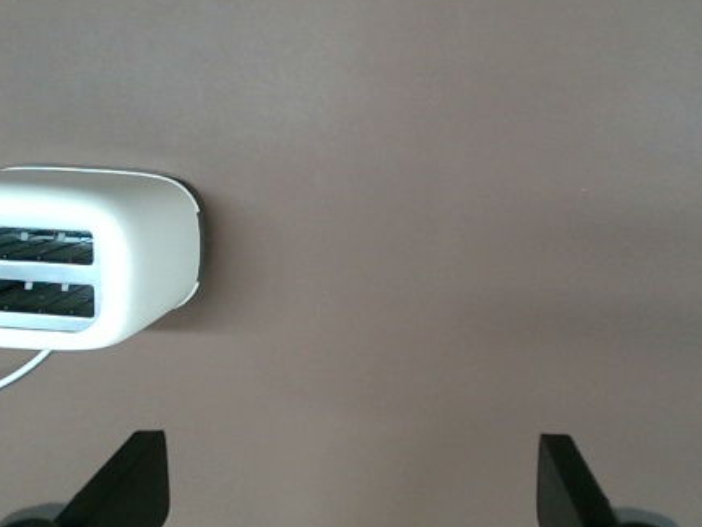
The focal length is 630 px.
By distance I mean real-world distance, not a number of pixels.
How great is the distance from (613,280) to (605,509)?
535mm

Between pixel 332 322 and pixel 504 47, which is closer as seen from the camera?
pixel 504 47

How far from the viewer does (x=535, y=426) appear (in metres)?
0.643

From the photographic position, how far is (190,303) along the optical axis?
654 mm

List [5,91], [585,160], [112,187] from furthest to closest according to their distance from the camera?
[5,91] > [585,160] > [112,187]

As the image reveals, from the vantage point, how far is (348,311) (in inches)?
25.15

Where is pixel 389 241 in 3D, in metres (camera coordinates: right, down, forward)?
(0.038, -0.022, 0.621)

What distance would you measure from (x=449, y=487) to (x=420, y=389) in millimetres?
112

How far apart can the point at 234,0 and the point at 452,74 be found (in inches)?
8.56

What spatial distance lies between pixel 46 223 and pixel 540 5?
463 millimetres

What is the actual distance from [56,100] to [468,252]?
0.432 meters

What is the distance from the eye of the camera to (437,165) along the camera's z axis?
60.1 centimetres

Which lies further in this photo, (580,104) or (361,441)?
(361,441)

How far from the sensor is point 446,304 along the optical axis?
0.627 m

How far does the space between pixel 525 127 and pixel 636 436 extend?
1.099 feet

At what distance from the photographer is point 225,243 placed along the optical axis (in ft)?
2.094

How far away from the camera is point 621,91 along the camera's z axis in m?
0.570

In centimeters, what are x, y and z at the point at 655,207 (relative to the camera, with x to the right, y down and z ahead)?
(29.5, -5.4, 58.8)

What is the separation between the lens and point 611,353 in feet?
2.033

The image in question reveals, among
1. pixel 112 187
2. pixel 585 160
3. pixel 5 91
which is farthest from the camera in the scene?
pixel 5 91

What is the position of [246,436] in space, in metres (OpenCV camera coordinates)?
(-0.108, 0.181, 0.677)

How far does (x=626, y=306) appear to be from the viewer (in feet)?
1.998
